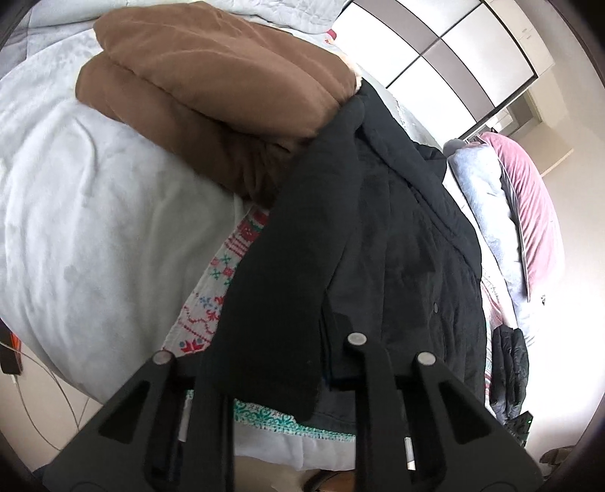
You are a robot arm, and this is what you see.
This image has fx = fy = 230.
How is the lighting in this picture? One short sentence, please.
The scene is brightly lit, with the pale areas looking washed out in places.
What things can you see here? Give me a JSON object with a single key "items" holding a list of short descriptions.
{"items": ["folded brown fabric item", "black garment", "bed with pale bedding", "patterned cloth with red and green designs", "pink pillow", "pale blue pillow", "small dark folded item", "wardrobe with white and grey panels", "thin cable", "black gripper"]}
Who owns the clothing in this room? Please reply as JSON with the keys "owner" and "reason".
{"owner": null, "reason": "The photo doesn't show who the clothing belongs to."}
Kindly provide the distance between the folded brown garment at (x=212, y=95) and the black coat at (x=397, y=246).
27.2 centimeters.
